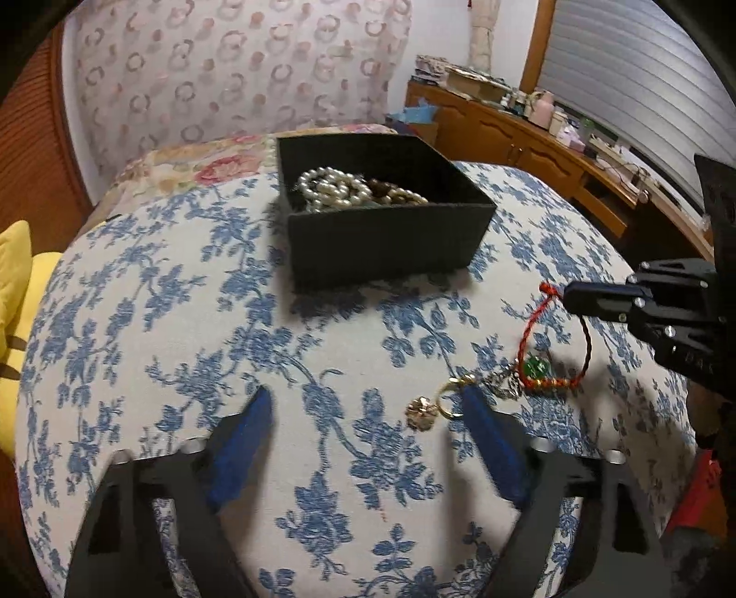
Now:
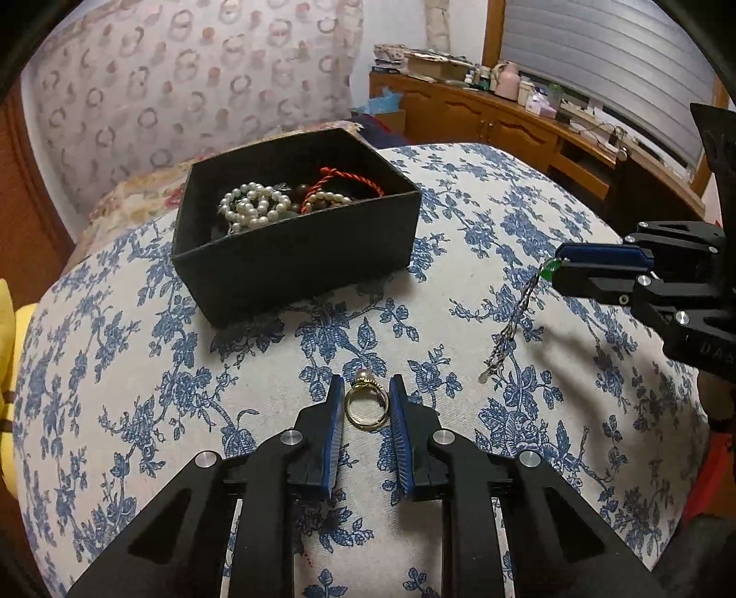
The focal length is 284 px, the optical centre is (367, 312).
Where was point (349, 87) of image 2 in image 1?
[387, 92]
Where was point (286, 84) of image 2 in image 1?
[326, 80]
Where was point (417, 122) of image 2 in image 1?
[449, 137]
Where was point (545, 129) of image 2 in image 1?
[573, 162]
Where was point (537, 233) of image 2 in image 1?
[567, 258]
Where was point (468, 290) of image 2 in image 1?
[515, 294]
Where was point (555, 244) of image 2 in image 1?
[581, 269]
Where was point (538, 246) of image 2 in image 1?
[567, 268]
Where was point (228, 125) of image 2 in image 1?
[263, 112]
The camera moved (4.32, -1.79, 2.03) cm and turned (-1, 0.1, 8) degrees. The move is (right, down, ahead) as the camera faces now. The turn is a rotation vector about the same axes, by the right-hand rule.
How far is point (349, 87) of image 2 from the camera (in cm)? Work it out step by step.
Match in image 1: (387, 92)
Lens distortion: too large to triangulate
Estimated depth ≈ 159.7 cm
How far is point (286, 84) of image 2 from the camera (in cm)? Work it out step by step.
Match in image 1: (326, 80)
Lens distortion: too large to triangulate
Estimated depth ≈ 139.4 cm
